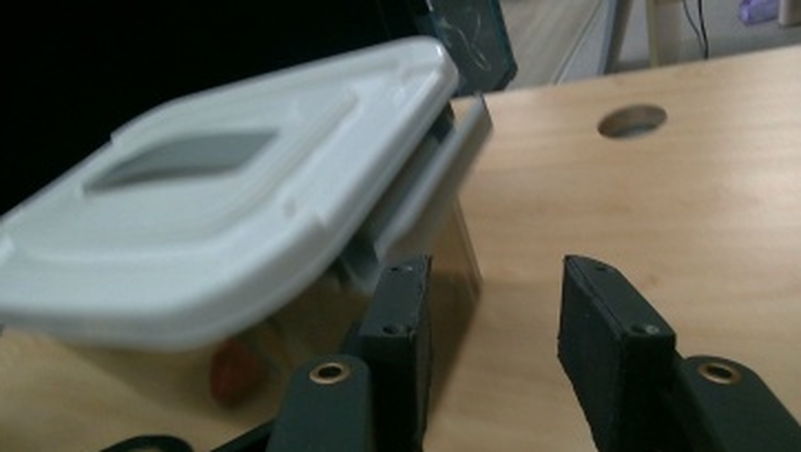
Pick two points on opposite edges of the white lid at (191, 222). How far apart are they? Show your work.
Real size: about 18.5 cm
Endpoints: (17, 327), (452, 66)
Size in the image = sqrt((452 - 17)^2 + (327 - 66)^2) = 507 px
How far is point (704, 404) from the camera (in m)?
0.063
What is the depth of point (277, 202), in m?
0.153
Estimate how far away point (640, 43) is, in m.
1.829
